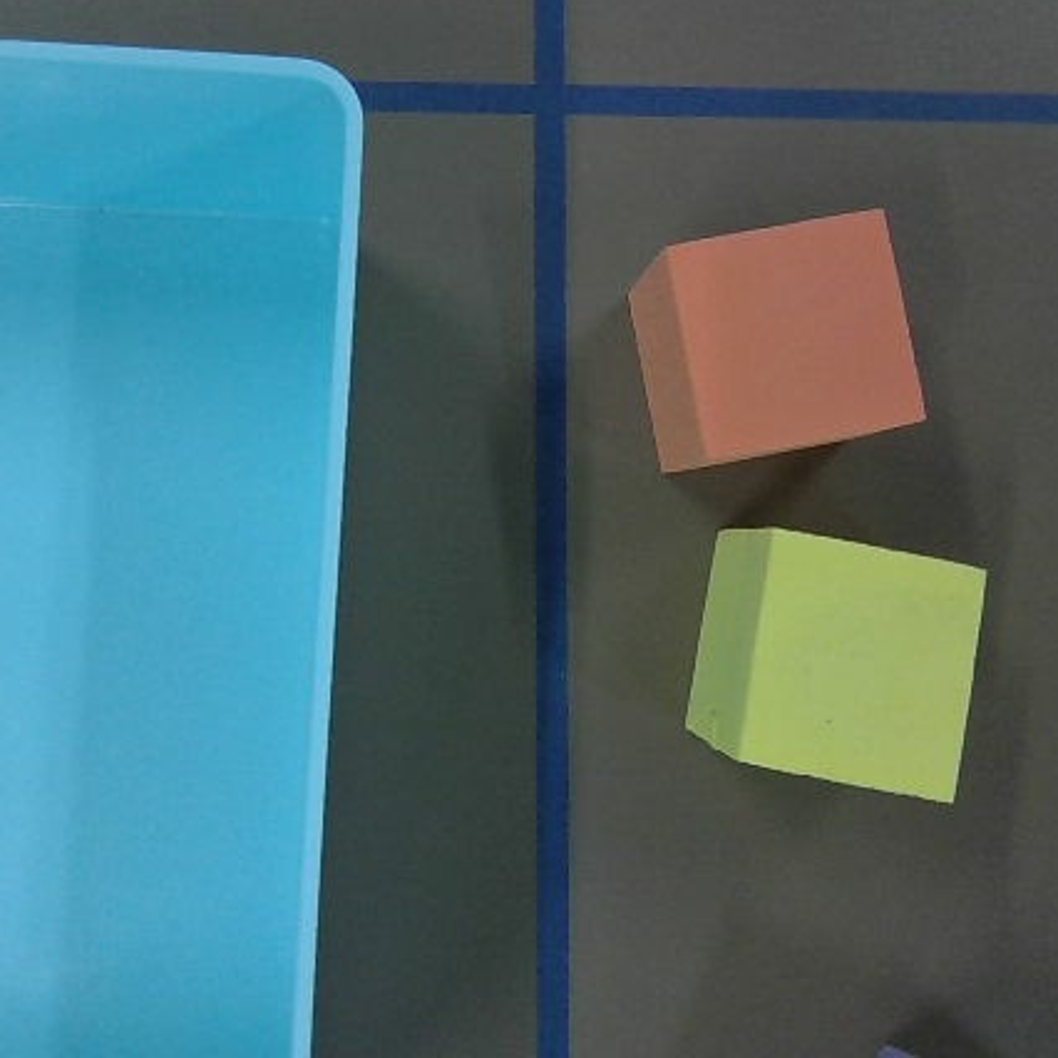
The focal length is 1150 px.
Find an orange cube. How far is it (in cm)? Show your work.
Pixel: (773, 331)
Edges: (641, 364), (904, 314)
Size in the image = sqrt((904 - 641)^2 + (364 - 314)^2) = 268 px
Physical size: about 7.8 cm
Distance from the camera = focal length * physical size / size in the image = 1150 * 7.8 / 268 = 33.5 cm
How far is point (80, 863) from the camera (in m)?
0.35
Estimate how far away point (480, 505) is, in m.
0.37
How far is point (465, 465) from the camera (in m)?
0.37
